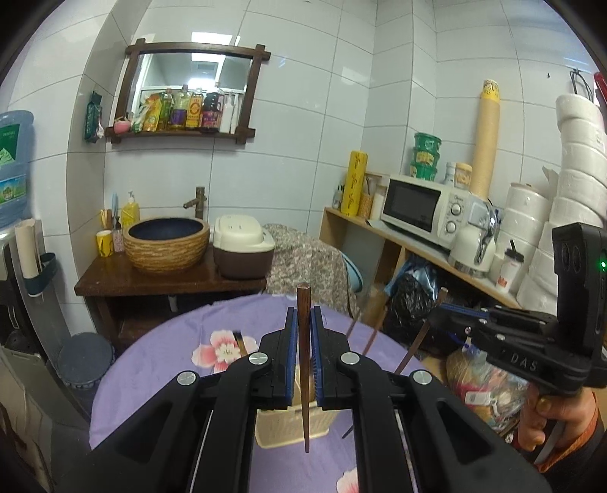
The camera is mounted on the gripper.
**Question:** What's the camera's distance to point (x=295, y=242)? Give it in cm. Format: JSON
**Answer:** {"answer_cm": 97.6}

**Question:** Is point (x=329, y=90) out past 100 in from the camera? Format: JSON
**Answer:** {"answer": false}

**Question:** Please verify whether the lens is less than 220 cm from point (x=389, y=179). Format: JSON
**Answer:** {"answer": true}

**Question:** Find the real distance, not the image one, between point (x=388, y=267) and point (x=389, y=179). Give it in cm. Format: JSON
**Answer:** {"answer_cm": 46.6}

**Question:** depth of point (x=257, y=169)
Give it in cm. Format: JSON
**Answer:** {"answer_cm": 114.3}

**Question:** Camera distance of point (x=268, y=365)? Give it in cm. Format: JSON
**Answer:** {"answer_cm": 7.4}

